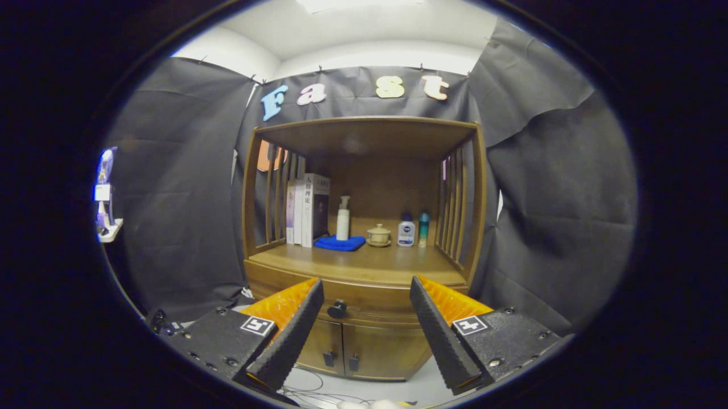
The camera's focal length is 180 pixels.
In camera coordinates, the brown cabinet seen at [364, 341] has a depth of 0.338 m.
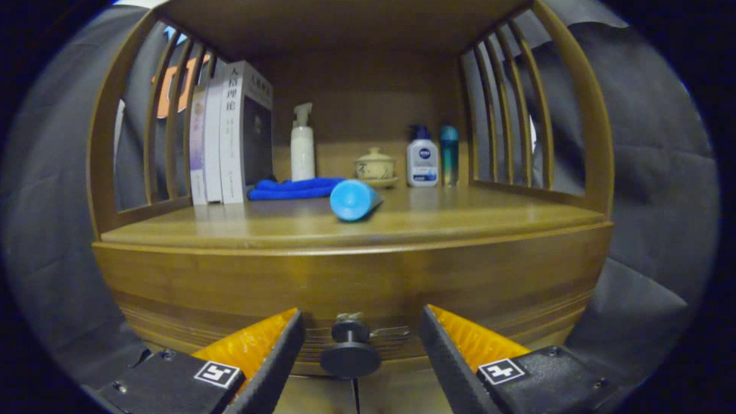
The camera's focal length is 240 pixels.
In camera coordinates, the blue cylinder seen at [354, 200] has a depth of 0.181 m.
